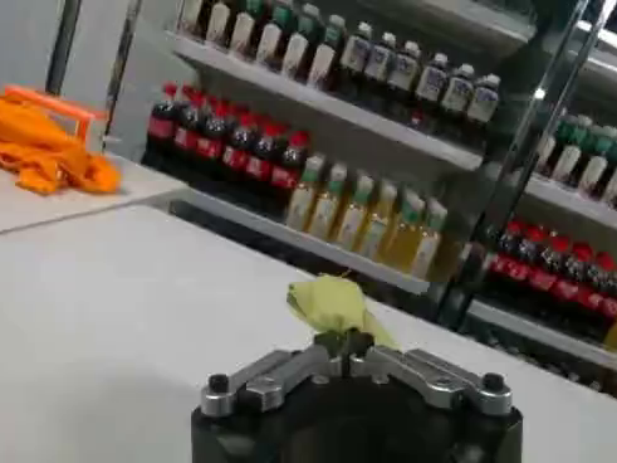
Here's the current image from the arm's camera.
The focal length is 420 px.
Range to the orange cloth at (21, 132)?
60.7 centimeters.
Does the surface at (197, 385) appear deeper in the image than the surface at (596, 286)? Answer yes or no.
No.
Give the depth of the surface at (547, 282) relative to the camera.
110.8 centimeters.
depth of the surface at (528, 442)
39.6 centimeters.
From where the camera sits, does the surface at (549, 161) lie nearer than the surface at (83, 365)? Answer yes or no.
No.
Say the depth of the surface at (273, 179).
111.2 centimeters.
